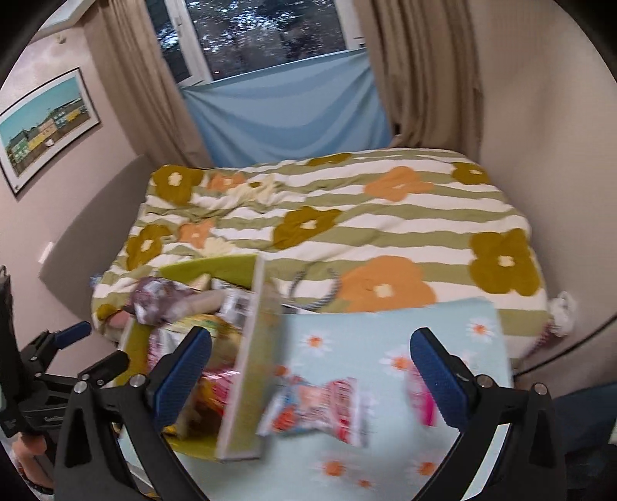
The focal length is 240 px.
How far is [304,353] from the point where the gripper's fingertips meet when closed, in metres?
0.26

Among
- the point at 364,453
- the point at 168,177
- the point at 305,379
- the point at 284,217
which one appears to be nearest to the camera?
the point at 364,453

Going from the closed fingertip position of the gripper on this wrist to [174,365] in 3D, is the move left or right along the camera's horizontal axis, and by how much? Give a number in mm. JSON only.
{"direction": "left", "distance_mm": 54}

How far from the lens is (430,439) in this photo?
0.23 metres

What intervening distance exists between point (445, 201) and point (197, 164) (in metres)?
1.39

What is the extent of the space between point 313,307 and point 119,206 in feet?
4.14

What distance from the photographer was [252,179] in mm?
1125

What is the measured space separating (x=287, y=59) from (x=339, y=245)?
3.787ft

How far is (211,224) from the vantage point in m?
1.02

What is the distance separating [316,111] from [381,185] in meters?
0.72

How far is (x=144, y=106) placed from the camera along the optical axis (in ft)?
3.11

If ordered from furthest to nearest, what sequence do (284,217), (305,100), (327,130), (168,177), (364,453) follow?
(327,130) > (305,100) > (168,177) > (284,217) > (364,453)

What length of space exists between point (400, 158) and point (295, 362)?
995 millimetres

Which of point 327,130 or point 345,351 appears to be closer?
point 345,351

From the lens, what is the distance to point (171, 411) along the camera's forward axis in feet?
0.21

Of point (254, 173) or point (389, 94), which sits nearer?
point (389, 94)

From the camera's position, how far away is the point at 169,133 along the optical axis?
111.0 centimetres

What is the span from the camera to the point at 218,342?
0.29 metres

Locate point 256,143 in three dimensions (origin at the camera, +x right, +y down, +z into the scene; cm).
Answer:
(-34.9, -78.3, 139.5)

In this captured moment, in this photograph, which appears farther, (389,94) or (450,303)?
(389,94)

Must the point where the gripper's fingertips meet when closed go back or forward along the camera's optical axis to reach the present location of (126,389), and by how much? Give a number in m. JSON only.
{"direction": "back", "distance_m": 0.073}

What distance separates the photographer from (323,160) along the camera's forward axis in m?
1.12

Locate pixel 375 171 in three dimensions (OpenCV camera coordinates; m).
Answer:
(0.290, -0.398, 0.949)

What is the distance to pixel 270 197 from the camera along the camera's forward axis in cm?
102.1

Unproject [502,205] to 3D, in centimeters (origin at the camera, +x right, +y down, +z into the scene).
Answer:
(74.1, -21.9, 66.3)

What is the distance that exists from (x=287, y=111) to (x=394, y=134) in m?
0.65

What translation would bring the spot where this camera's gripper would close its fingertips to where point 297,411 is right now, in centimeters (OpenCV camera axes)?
(-1.6, 14.3, 11.5)
